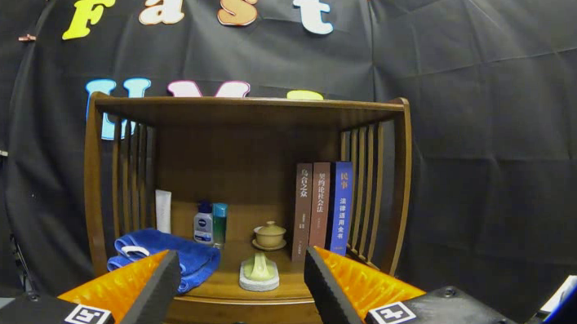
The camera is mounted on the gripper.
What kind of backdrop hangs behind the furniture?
A dark, wrinkled cloth or sheet

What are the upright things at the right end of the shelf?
Three books

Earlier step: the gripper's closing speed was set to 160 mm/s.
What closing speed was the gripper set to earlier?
The gripper's closing speed was set to 160 mm/s.

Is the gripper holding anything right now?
No, the gripper is open and isn't holding anything.

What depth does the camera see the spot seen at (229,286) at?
45.8 cm

